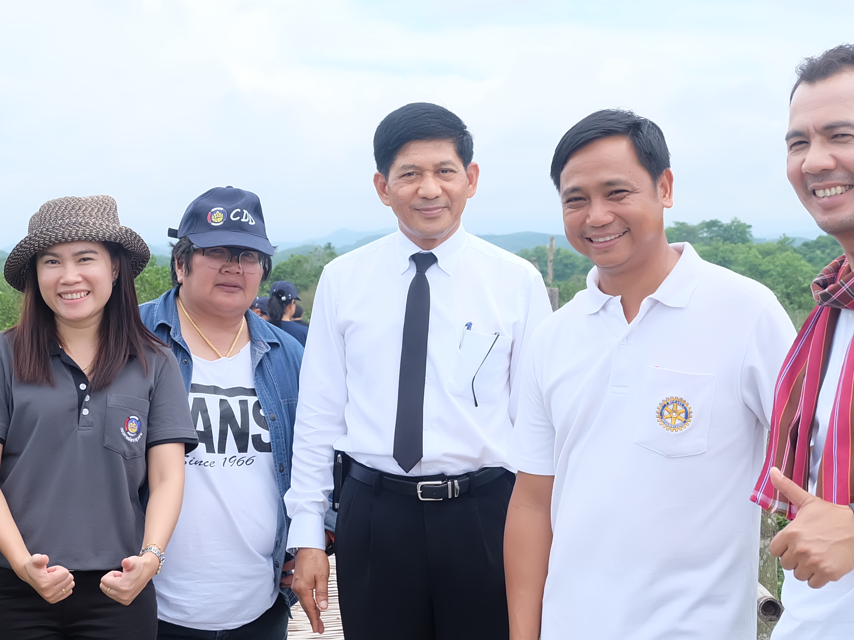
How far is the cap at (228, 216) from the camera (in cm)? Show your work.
Edges: (170, 235), (273, 246)
Actual size ≈ 19.6 cm
Size in the image = √((273 - 170)² + (246 - 235)²) = 104 px
Focal length ≈ 1730 px
Distance = focal length · actual size / size in the image = 1730 · 19.6 / 104 = 326.0 cm
